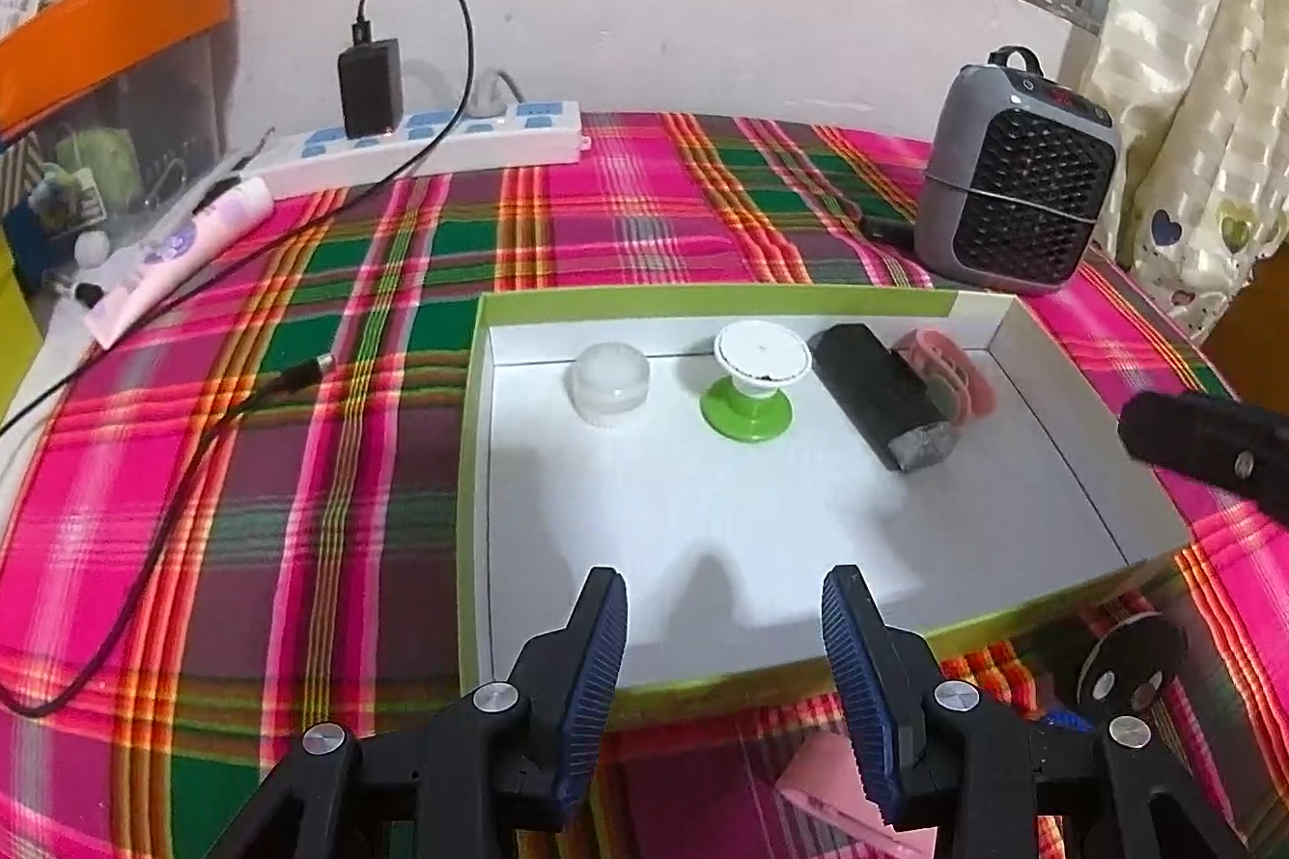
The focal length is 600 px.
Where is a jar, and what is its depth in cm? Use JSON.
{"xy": [610, 381], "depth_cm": 19.9}
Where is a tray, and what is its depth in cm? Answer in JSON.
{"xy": [724, 302], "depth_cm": 22.4}
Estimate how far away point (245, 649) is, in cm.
12.8
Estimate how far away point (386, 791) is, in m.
0.060
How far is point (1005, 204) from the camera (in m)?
0.280
